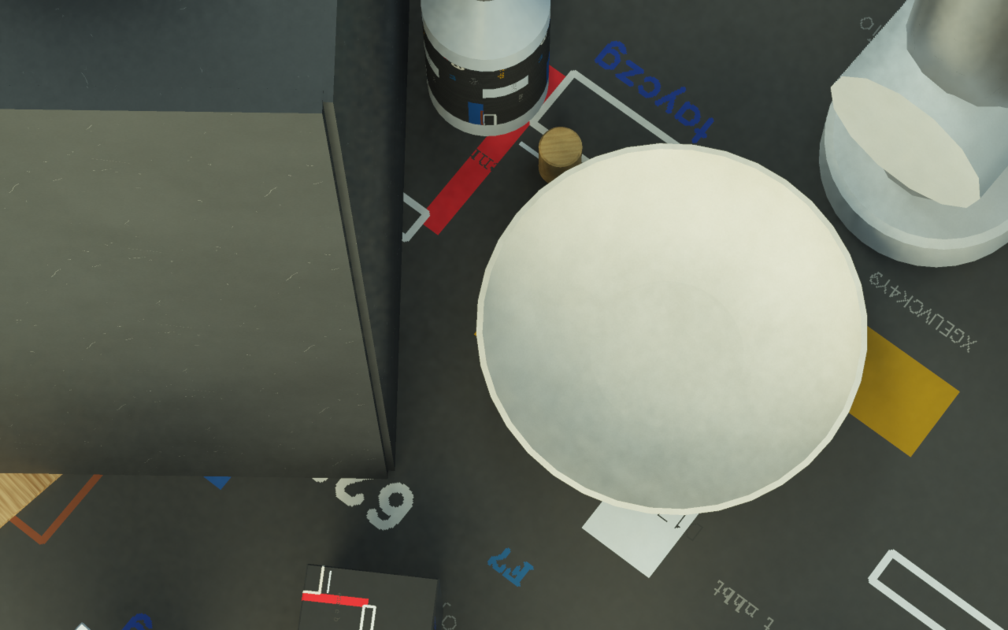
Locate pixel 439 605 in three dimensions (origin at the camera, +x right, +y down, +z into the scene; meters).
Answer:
(-0.031, 0.141, 1.316)

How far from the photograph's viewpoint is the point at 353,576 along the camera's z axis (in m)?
1.287

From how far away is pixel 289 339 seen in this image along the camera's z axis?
1158 mm

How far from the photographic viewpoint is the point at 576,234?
1.398 m

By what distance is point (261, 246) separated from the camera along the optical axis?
104.9 cm

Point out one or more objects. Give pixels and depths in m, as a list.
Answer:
- cylinder (558,152): 1.401 m

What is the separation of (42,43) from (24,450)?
441mm

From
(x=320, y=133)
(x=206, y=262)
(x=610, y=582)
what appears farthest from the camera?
(x=610, y=582)

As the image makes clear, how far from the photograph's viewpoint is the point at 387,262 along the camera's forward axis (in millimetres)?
1274

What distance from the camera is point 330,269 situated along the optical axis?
3.519 feet

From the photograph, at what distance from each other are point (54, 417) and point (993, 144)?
459mm

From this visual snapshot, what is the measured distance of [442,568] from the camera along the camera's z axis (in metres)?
1.363

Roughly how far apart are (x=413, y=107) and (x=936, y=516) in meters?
0.347

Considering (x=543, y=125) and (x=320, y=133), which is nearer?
(x=320, y=133)

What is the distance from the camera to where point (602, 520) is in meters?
1.370

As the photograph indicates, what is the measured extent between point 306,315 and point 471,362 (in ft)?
0.913

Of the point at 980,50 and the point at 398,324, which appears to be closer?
the point at 980,50

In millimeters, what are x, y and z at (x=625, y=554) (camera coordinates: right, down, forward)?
(61, 120, 1365)
